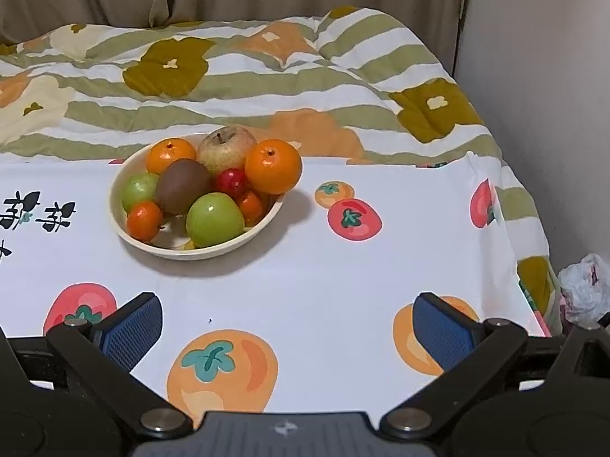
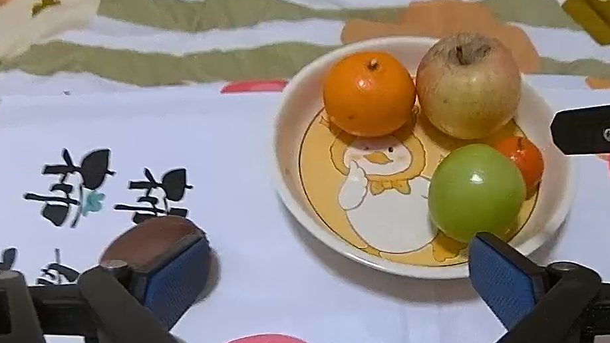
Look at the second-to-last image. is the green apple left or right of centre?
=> Left.
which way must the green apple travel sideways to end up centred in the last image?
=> Left.
